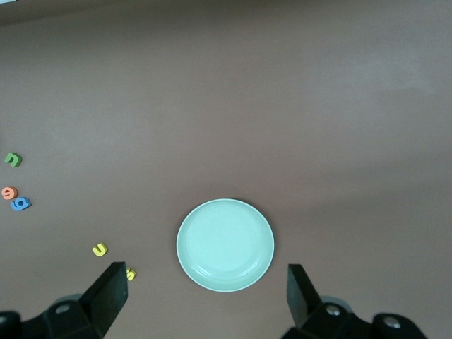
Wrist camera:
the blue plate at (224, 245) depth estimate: 57.4 centimeters.
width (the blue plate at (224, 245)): 19.7 centimeters.
